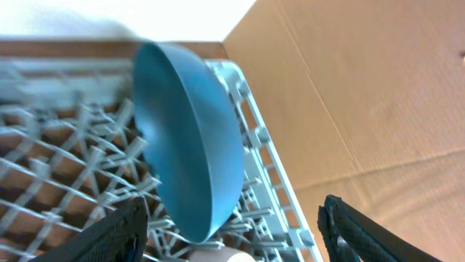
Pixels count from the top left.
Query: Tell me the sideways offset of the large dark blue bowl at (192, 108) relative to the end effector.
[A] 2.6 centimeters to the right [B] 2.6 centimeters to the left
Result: B
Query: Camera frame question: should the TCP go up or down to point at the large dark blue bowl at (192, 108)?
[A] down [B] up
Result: B
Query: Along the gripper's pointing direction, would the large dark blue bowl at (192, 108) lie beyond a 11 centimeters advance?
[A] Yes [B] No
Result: B
